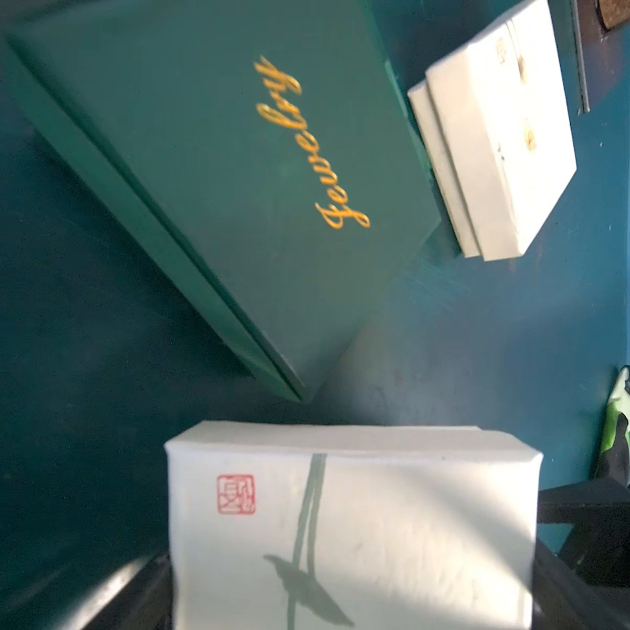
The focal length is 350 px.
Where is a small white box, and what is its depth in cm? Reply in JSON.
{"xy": [371, 528], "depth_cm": 7.5}
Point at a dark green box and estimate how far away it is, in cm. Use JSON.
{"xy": [224, 116], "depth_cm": 7.4}
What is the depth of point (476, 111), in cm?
14.2
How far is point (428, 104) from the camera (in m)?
0.153
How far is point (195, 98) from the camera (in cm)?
7.0
